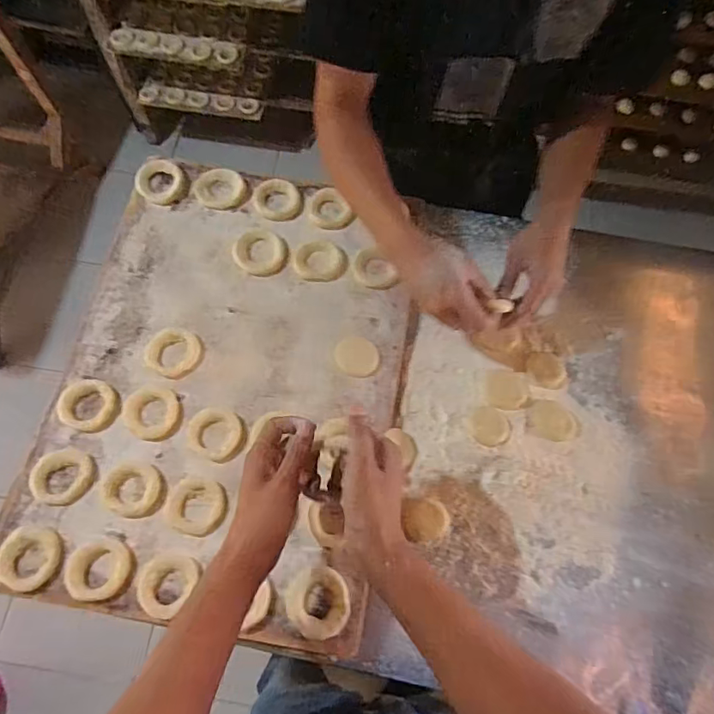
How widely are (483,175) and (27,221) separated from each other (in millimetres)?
1607

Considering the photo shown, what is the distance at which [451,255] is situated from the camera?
584 millimetres

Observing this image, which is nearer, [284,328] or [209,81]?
[284,328]

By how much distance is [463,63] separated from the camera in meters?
0.616

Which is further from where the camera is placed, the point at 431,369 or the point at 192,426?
the point at 431,369

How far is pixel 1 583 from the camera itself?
553 mm

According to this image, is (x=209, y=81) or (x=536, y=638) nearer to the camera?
(x=536, y=638)

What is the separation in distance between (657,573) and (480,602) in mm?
226

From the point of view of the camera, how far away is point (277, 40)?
1.606m

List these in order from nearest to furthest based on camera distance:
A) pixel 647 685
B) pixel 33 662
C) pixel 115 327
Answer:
pixel 647 685, pixel 115 327, pixel 33 662

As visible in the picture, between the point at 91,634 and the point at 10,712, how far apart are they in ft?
0.779

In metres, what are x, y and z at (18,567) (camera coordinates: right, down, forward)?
(-0.376, 0.234, 0.564)

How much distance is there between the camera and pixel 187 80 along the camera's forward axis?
1.693 meters

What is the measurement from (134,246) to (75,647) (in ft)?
4.309

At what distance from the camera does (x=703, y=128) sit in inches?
50.46

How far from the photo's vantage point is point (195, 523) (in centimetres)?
59.2

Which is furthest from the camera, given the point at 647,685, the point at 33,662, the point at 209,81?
the point at 209,81

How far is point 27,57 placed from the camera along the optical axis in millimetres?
1585

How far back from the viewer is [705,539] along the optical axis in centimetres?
63.2

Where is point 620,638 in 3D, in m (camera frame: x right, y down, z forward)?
(0.302, 0.323, 0.583)

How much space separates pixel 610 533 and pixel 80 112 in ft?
6.615

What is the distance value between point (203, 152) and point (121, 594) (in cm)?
182.9

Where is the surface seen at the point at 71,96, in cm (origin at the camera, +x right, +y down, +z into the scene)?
(-97.2, -88.7, 172.6)
